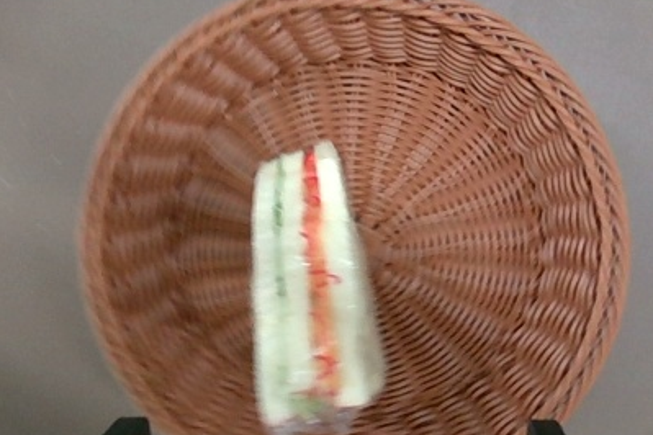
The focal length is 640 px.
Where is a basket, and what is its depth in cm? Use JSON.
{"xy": [481, 177], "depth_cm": 36.9}
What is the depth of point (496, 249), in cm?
37.4
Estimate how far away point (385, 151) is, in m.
0.369
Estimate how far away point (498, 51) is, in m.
0.313
